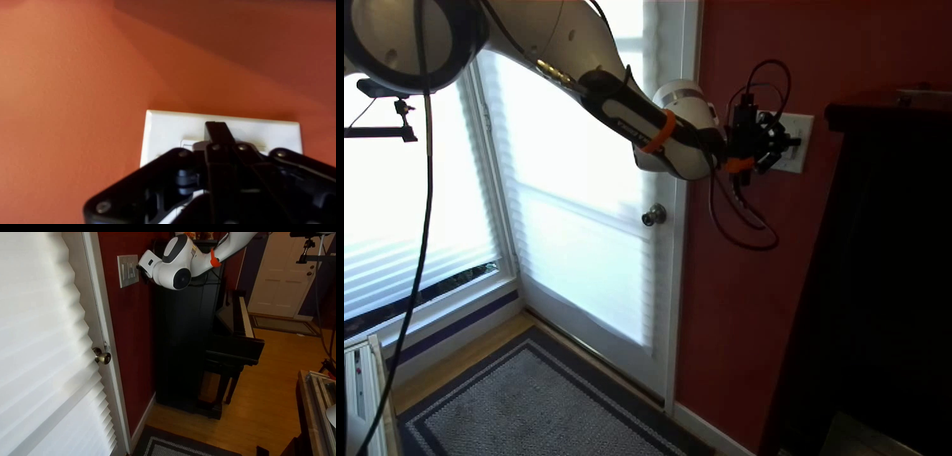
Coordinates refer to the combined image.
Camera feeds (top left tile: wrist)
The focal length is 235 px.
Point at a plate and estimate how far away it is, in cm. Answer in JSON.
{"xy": [164, 125], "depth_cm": 18.2}
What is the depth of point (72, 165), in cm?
17.4
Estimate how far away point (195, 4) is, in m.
0.223
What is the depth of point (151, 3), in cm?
22.2
